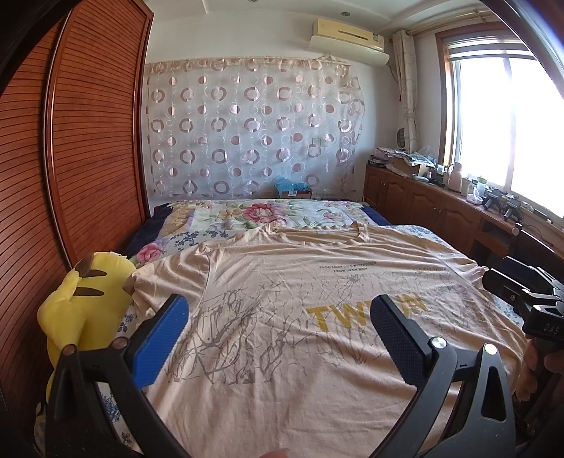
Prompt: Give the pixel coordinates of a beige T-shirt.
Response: (289, 282)

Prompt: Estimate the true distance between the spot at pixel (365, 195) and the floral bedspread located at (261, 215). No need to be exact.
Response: 153 cm

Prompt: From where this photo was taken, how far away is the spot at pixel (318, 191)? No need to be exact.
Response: 220 cm

